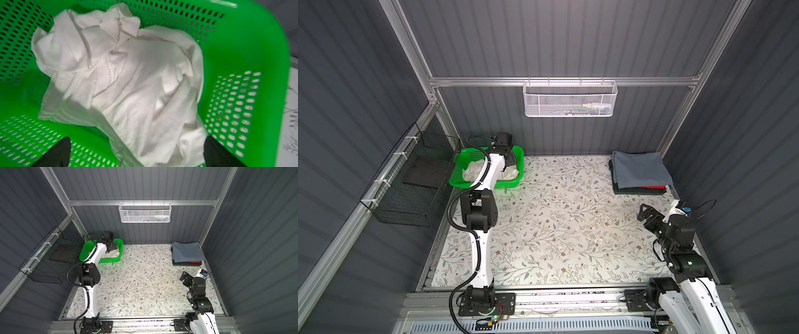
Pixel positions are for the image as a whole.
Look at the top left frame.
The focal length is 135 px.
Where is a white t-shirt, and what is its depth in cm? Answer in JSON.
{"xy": [131, 82], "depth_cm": 18.8}
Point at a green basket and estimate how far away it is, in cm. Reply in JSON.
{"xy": [256, 30], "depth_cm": 14.7}
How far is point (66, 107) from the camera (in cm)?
21.9
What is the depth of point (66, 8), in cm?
26.9
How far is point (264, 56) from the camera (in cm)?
14.3
